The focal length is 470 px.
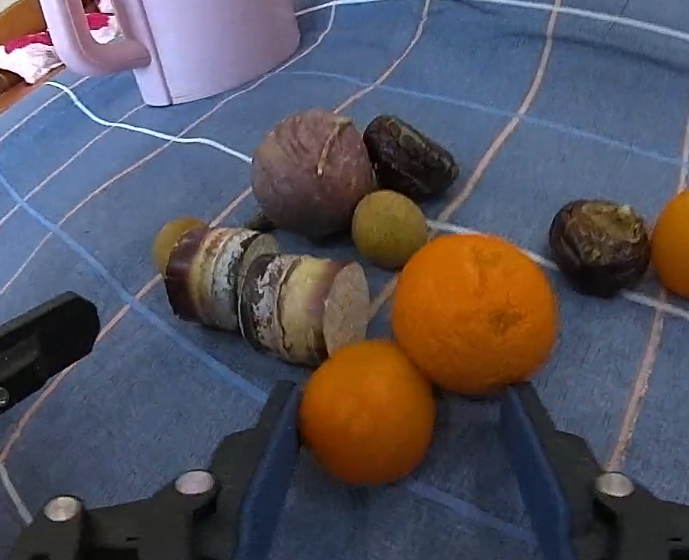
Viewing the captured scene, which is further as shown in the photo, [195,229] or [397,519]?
[195,229]

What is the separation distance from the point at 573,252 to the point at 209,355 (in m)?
0.127

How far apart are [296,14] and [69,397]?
34.2 cm

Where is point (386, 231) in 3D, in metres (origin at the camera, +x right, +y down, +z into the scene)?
(0.014, -0.016, 0.158)

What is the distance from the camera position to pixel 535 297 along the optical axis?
0.101m

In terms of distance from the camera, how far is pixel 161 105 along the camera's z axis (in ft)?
1.028

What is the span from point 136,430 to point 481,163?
0.177 m

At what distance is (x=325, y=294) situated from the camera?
12.7cm

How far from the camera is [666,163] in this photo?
0.586 ft

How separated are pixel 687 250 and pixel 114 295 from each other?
0.217 meters

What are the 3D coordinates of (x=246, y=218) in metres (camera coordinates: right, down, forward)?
(-0.043, -0.027, 0.203)

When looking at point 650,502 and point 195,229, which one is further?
point 195,229

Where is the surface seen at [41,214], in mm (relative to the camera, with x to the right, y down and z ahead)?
(-189, -39, 245)

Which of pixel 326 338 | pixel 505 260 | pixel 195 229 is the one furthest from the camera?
pixel 195 229

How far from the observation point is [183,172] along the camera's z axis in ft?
0.772

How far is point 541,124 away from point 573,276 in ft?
0.350

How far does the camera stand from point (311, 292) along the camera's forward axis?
128 millimetres

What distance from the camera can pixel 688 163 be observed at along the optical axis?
0.575 feet

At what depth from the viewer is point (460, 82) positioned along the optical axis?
247mm

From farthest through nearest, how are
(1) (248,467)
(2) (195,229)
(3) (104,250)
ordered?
(3) (104,250) → (2) (195,229) → (1) (248,467)

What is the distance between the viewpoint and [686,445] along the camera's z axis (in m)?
0.102

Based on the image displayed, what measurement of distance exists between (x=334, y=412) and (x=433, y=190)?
0.107 meters

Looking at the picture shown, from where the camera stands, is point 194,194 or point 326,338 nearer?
point 326,338
